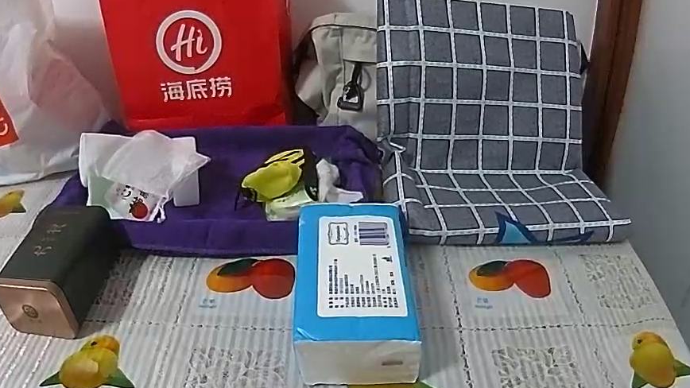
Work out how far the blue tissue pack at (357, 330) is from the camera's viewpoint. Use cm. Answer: approx. 33 centimeters
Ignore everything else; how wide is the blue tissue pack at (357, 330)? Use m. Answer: approx. 0.09 meters
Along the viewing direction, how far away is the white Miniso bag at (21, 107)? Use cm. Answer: approx. 52 centimeters
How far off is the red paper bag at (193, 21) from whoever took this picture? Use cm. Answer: approx. 54 centimeters
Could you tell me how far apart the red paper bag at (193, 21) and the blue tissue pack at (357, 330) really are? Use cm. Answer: approx. 44 centimeters
